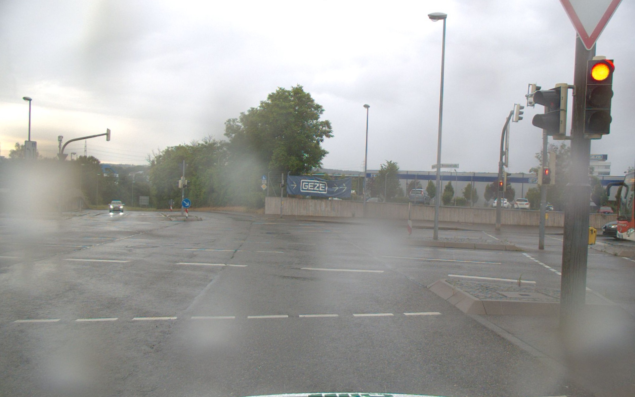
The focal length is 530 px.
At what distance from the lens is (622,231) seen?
21.5 m

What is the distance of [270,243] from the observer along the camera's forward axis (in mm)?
17785

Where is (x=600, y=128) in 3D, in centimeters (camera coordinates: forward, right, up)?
(608, 316, 72)

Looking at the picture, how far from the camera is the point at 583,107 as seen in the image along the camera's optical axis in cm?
634

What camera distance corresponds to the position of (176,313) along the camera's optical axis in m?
6.96

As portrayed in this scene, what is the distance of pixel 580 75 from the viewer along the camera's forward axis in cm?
627

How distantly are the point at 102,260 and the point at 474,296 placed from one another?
29.8 ft

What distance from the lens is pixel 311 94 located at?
50257 mm

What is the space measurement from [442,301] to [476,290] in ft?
2.16

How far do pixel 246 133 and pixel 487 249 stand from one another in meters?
37.7

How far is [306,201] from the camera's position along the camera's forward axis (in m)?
43.7

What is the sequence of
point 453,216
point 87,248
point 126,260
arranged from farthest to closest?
point 453,216, point 87,248, point 126,260

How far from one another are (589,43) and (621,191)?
61.5 ft

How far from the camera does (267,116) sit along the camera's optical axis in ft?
160

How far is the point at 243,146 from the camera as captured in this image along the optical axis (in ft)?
201

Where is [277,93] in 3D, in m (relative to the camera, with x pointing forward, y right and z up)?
(47.92, -4.00, 8.71)

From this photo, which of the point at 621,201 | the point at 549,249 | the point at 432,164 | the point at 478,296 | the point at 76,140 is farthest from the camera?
the point at 76,140

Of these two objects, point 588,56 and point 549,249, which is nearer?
point 588,56

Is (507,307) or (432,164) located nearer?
(507,307)

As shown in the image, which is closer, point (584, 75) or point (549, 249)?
point (584, 75)

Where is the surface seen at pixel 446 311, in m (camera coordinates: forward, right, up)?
(7.33, 1.70, -1.52)

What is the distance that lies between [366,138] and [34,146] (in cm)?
2382

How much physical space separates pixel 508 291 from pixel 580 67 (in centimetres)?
344
